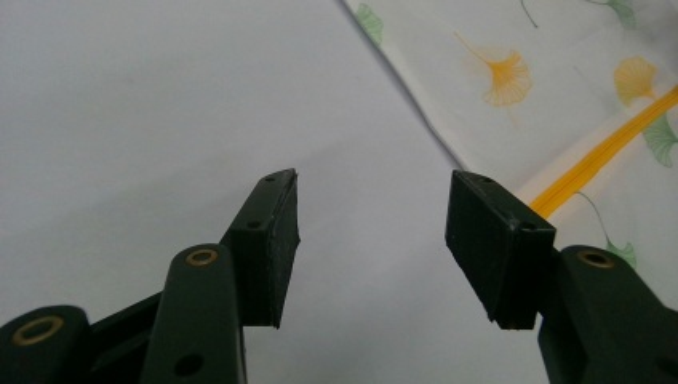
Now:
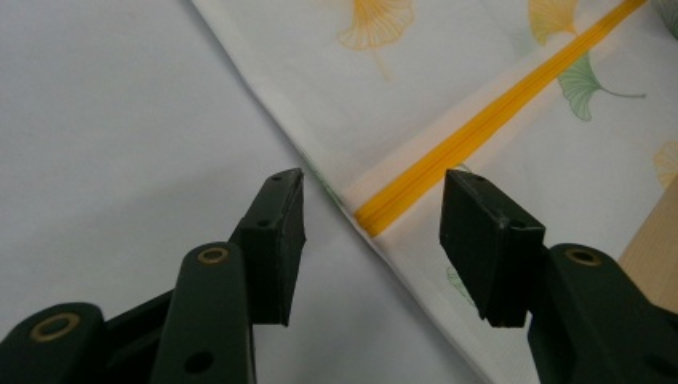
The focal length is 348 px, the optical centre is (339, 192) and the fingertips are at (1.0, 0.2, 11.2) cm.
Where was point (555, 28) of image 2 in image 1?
[636, 93]
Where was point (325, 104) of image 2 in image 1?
[479, 143]
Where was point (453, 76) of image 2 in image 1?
[562, 127]
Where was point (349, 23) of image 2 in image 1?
[489, 87]
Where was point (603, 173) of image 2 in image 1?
out of view
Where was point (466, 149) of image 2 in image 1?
[579, 182]
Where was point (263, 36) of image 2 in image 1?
[438, 93]
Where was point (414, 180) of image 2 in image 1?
[544, 203]
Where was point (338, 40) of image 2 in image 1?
[483, 99]
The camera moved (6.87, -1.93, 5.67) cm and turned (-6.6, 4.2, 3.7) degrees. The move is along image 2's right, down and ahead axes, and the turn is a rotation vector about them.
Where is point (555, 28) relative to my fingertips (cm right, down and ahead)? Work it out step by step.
Same point in image 1: (636, 93)
Lens distortion: small
Without the rotation = (636, 93) rotated by (6.6, -4.2, -3.7) degrees = (598, 37)
Disparity in x = 598 − 555 = 43 px
Pixels from centre = 598 − 339 = 259 px
Depth = (focal length × move right − pixels from centre × move ahead) / disparity = (348 × 6.87 − 259 × 5.67) / 43 = (2390.76 − 1468.53) / 43 = 922.23 / 43 = 21.4 cm
Right of the camera ≈ 13.5 cm
Down from the camera ≈ -10.2 cm
Offset = (right, down, depth) − fingertips = (13.5, -10.2, 21.4) − (1.0, 0.2, 11.2) = (12.5, -10.4, 10.2) cm
Between the fingers? no
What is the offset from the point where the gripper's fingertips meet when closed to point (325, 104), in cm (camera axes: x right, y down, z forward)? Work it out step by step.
Same point in image 1: (479, 143)
Lens distortion: small
Without the rotation = (479, 143) rotated by (6.6, -4.2, -3.7) degrees = (448, 95)
Disparity in x = 448 − 325 = 123 px
Pixels from centre = 448 − 339 = 109 px
Depth = (focal length × move right − pixels from centre × move ahead) / disparity = (348 × 6.87 − 109 × 5.67) / 123 = (2390.76 − 618.03) / 123 = 1772.73 / 123 = 14.4 cm
Right of the camera = (x − centre x) × depth / focal length = (325 − 339) × 14.4 / 348 = -0.6 cm
Down from the camera = (y − centre y) × depth / focal length = (104 − 192) × 14.4 / 348 = -3.6 cm
Offset = (right, down, depth) − fingertips = (-0.6, -3.6, 14.4) − (1.0, 0.2, 11.2) = (-1.6, -3.8, 3.2) cm
Between the fingers? no
